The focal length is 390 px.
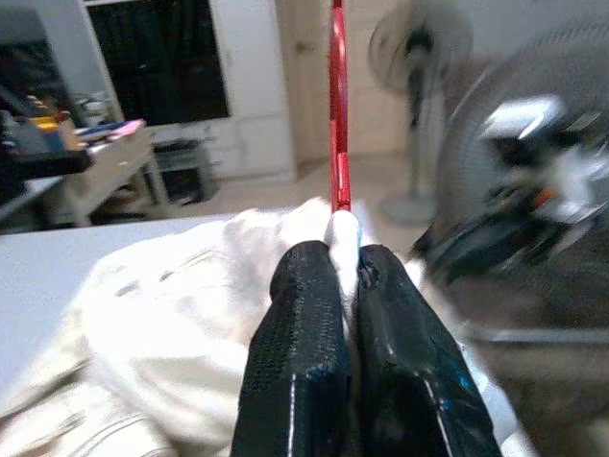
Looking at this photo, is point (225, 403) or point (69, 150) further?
point (69, 150)

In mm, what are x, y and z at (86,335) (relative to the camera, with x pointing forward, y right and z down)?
(274, -155, 76)

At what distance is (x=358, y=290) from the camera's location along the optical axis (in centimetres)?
7.7

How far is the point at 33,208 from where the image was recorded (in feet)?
3.143

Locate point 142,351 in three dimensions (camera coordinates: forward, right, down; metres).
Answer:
(0.261, -0.110, 0.084)

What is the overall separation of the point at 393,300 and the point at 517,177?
0.267 meters

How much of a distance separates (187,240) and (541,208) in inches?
16.60

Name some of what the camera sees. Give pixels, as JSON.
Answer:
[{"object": "fan", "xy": [420, 45]}, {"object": "red hanger", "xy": [338, 104]}]

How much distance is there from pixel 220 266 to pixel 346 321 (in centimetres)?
34.2

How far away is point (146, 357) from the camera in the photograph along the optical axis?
25.6 centimetres

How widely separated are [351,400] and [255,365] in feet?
0.059

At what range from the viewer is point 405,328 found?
6.3cm

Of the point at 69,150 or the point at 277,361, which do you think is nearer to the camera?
the point at 277,361

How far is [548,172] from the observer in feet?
0.869

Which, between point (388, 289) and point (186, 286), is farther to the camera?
point (186, 286)

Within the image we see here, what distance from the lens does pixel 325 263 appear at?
0.081 meters

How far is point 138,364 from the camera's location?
254 mm

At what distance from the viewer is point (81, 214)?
104.9 cm
